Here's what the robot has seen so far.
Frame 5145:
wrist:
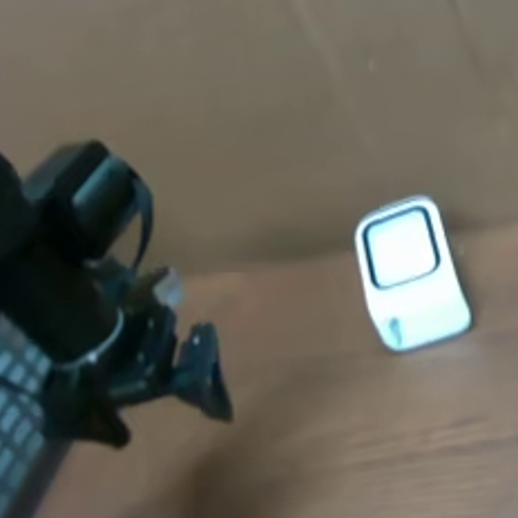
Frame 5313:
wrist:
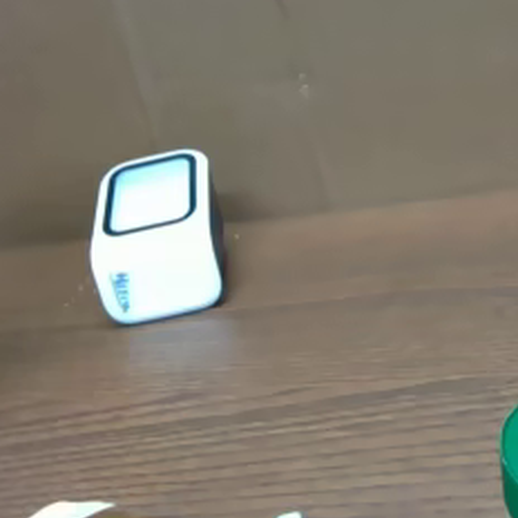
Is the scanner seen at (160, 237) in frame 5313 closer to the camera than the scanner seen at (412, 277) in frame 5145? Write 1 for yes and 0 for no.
1
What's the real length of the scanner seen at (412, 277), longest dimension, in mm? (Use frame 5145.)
about 144 mm
